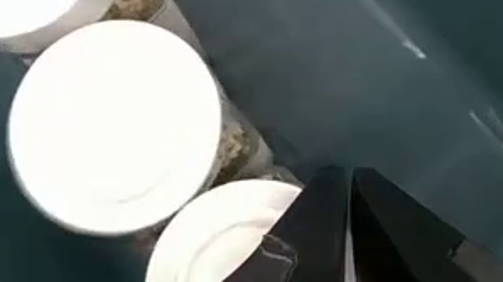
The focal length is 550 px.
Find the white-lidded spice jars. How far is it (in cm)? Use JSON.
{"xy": [117, 124], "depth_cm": 11.4}
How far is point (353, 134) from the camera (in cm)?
21.8
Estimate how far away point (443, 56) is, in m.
0.218
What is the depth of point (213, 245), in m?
0.109
